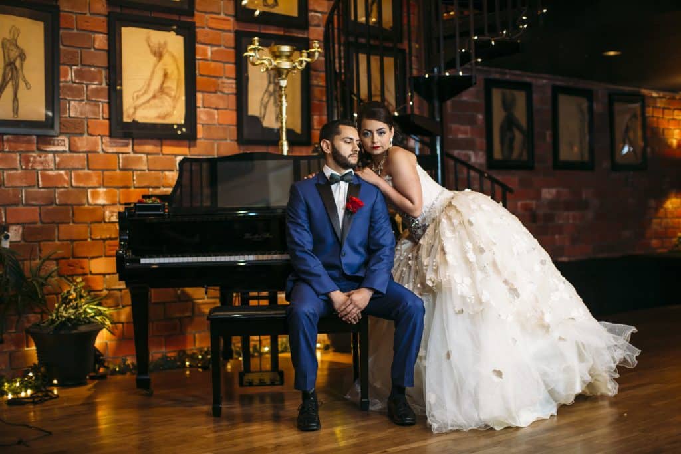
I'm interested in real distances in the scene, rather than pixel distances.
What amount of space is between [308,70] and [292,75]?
0.48ft

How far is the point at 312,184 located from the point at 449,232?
0.69 meters

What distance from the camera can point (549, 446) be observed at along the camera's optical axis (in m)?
2.94

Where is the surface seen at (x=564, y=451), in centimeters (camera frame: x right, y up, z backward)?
(86, -85, -287)

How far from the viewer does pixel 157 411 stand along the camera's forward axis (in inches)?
147

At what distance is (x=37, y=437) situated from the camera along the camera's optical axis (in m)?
3.31

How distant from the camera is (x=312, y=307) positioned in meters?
3.31

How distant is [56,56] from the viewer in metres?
4.74

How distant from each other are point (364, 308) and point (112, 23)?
9.08 feet

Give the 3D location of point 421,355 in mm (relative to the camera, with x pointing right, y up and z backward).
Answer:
(375, -595, -3494)

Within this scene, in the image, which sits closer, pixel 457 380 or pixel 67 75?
pixel 457 380

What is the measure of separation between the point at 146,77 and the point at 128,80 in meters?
0.13

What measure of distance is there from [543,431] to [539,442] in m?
0.18

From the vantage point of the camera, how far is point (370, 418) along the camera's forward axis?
3.43 metres

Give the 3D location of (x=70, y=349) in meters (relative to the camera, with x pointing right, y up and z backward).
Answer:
(-1.58, -0.72, -4.42)

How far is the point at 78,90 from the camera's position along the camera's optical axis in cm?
484

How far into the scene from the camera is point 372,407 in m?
3.61

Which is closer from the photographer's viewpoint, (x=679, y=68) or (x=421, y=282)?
(x=421, y=282)

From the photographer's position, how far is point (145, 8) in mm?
5043

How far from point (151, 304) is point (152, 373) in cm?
48

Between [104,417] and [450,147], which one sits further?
[450,147]

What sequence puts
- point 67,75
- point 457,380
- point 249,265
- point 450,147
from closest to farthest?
1. point 457,380
2. point 249,265
3. point 67,75
4. point 450,147

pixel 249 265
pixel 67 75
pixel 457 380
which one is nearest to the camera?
pixel 457 380
